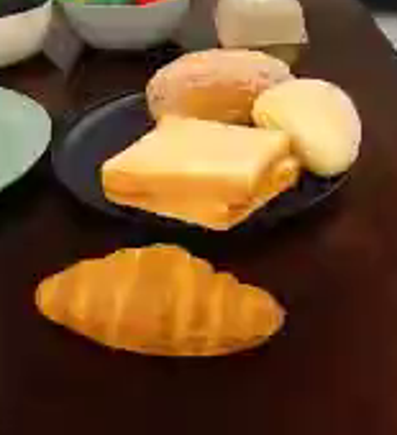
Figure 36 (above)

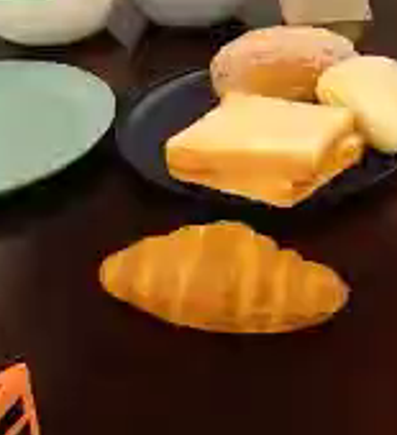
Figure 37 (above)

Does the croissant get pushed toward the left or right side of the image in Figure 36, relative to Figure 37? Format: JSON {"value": "left"}
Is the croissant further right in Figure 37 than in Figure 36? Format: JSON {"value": "yes"}
